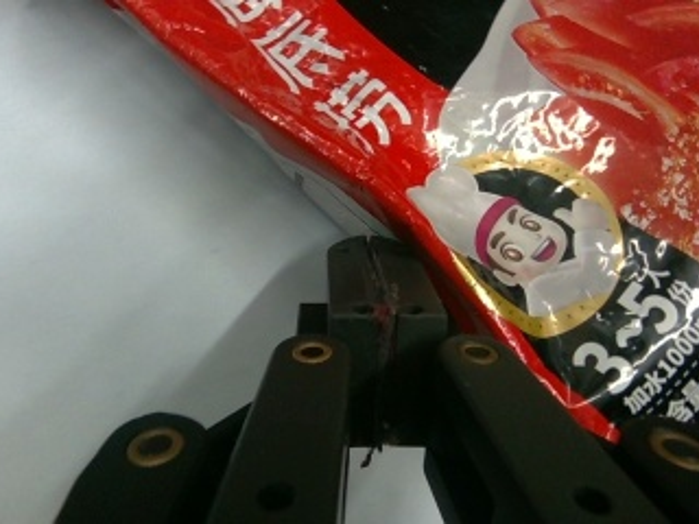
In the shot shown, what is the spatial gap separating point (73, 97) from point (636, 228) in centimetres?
13.5

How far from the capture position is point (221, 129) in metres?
0.120

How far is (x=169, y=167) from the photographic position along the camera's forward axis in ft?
0.377

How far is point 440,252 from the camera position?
92 mm

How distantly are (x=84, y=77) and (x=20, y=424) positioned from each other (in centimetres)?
8.4

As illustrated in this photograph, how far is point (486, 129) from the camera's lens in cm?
10.1

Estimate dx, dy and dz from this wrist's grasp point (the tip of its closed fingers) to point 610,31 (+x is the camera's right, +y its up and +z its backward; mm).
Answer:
(64, 67, -11)

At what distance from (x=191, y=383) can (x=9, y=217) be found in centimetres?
5.7

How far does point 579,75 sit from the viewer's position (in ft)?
0.371

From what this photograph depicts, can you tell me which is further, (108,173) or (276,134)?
(108,173)

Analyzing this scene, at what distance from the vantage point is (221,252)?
112 mm

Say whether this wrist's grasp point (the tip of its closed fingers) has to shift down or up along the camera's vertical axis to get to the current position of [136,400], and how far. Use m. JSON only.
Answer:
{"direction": "down", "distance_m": 0.022}

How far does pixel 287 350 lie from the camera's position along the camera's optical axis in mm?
71

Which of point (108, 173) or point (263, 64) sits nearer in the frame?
point (263, 64)

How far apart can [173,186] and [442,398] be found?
0.264 ft

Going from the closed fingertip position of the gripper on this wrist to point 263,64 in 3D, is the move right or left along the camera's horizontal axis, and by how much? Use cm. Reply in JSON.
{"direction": "left", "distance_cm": 2.0}

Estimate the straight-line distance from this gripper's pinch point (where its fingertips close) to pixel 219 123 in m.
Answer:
0.057

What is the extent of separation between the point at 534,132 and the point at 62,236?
0.355ft

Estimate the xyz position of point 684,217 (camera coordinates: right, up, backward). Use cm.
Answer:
(7.3, 1.0, -10.6)

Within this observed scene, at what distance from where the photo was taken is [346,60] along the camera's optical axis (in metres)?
0.096

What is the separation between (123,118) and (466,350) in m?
0.099

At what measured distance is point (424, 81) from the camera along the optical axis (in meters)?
0.100

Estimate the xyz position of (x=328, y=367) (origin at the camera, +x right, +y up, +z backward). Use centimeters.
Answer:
(-0.3, -1.5, -6.8)

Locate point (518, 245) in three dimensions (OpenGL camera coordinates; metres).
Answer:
(0.033, 0.003, -0.096)
